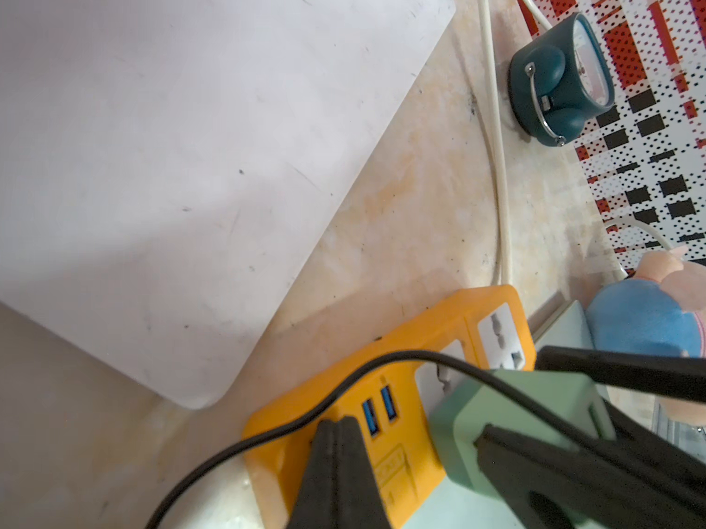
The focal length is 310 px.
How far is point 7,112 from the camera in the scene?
73mm

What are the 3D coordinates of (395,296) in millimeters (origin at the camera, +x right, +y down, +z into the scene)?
(22, 16, 167)

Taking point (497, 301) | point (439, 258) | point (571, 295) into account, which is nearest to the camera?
point (497, 301)

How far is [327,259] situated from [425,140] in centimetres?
11.2

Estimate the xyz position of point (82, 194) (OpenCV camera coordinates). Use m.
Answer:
(-0.074, -0.018, 0.080)

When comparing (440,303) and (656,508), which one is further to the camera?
(440,303)

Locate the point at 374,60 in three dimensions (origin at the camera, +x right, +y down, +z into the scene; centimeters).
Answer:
(1.1, -10.1, 16.3)

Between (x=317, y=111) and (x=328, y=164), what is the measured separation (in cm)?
2.3

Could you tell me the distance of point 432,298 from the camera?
0.185 m

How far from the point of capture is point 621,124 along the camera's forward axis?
426mm

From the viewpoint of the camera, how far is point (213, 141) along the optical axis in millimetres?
104

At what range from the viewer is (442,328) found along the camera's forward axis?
14.6 cm

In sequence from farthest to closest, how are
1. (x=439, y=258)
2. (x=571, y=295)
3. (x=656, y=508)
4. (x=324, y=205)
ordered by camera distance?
(x=571, y=295), (x=439, y=258), (x=324, y=205), (x=656, y=508)

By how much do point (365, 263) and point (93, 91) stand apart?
118 mm

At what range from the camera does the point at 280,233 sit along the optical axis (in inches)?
4.53

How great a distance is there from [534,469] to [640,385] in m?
0.048

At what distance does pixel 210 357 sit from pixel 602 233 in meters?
0.475

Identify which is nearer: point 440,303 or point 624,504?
point 624,504

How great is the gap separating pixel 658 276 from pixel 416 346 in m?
0.277

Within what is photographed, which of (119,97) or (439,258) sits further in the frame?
(439,258)

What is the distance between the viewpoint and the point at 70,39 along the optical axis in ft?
0.271

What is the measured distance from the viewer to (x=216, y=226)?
10.1cm

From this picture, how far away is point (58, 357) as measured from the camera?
8.1 cm
